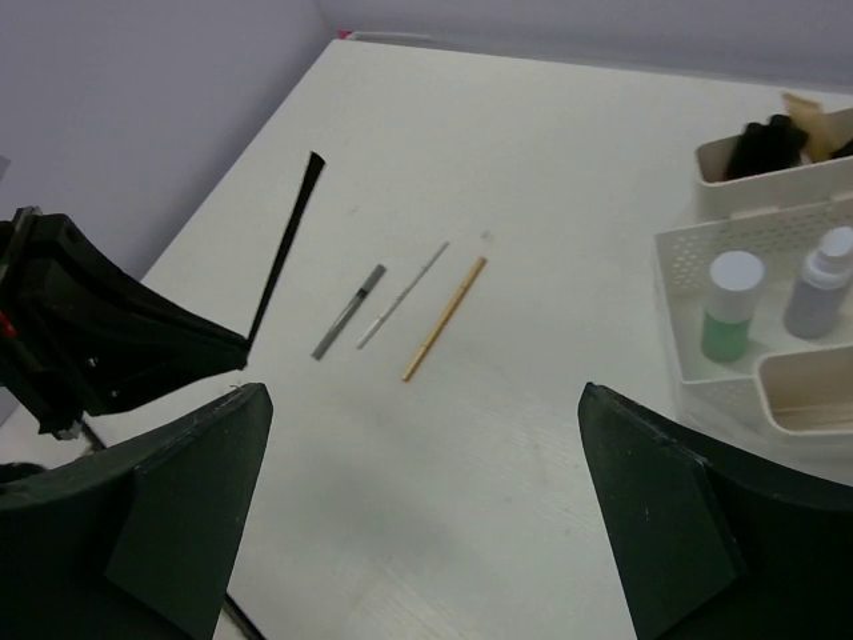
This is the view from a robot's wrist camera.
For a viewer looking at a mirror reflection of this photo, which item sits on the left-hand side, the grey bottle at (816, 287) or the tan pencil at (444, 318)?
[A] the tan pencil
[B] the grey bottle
B
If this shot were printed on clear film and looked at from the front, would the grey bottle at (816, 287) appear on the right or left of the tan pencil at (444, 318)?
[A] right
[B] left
A
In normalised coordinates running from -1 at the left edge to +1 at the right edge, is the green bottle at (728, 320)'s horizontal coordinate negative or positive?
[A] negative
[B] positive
B
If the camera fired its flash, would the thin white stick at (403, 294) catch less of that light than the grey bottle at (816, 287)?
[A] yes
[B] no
A
